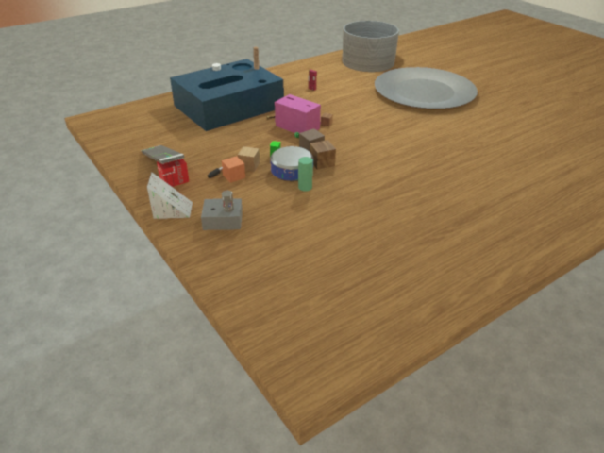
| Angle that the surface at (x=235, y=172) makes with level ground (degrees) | 89° |
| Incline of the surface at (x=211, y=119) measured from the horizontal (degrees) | 90° |
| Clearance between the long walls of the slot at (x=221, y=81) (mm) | 39 mm |
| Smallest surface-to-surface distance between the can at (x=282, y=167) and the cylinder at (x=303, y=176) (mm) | 9 mm |
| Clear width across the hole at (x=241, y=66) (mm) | 49 mm |
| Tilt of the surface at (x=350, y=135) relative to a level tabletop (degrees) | 0° |
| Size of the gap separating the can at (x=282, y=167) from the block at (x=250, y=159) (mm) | 30 mm |
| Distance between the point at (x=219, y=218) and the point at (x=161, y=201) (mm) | 109 mm |
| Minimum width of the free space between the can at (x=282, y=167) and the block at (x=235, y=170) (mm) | 53 mm |
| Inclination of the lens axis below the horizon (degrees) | 38° |
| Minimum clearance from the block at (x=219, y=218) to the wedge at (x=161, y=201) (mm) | 28 mm |
